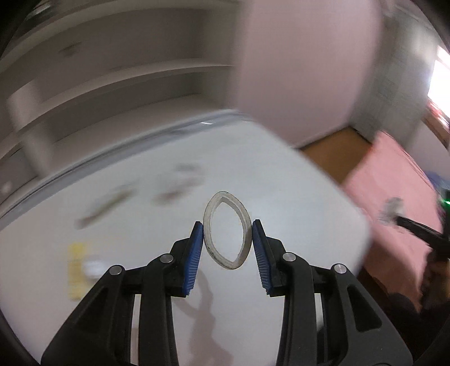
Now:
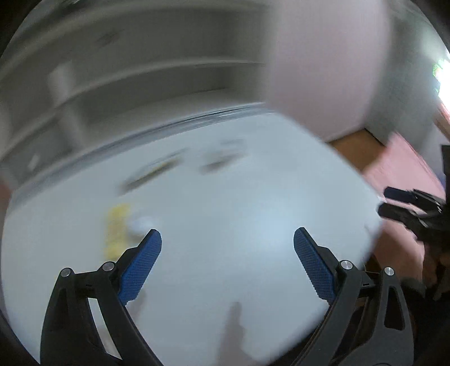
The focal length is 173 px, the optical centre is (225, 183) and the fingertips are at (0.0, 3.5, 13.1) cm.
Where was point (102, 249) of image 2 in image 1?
[65, 292]
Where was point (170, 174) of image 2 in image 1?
[125, 207]
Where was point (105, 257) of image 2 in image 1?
[68, 300]
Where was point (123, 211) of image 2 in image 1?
[80, 250]
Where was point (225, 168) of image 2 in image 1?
[182, 198]
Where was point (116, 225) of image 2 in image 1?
[75, 265]
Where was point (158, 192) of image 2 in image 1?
[112, 230]
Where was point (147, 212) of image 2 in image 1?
[103, 252]
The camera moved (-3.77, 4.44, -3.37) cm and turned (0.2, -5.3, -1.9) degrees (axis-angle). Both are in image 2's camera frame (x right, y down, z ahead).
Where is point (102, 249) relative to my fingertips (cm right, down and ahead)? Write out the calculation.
Match in image 1: (65, 292)
Lens distortion: too large to triangulate
Estimated depth ≈ 16.4 cm
Right of the camera ≈ -15.4 cm
Down from the camera ≈ 8.3 cm
From the fingertips = (right, down, depth) − fingertips = (-15.4, 8.3, 16.4) − (0.0, 3.5, 13.1) = (-15.4, 4.8, 3.3) cm
Between the fingers? no
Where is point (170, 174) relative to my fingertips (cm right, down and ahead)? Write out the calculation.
Match in image 1: (125, 207)
Lens distortion: too large to triangulate
Estimated depth ≈ 25.7 cm
Right of the camera ≈ -8.4 cm
Down from the camera ≈ -1.3 cm
From the fingertips = (right, down, depth) − fingertips = (-8.4, -1.3, 25.7) − (0.0, 3.5, 13.1) = (-8.4, -4.8, 12.6) cm
Between the fingers? no
